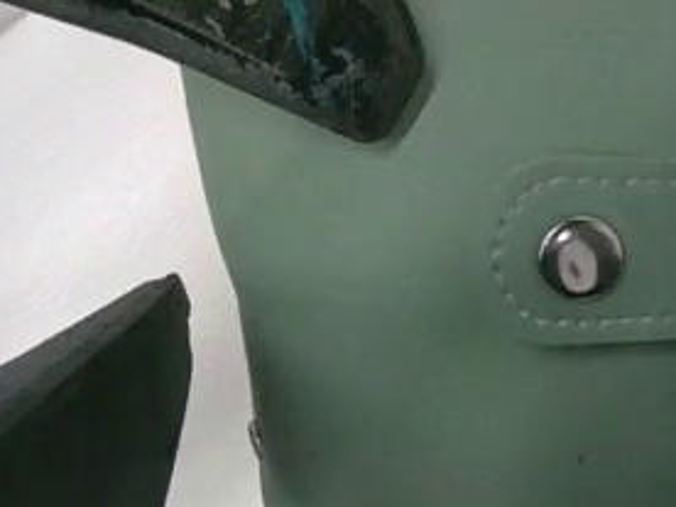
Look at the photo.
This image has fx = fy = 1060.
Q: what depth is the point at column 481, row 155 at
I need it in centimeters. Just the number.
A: 12.0
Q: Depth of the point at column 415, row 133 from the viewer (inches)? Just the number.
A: 4.8
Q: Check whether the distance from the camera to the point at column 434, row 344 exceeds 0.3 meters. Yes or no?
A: no
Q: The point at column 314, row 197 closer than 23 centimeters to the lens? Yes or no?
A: yes
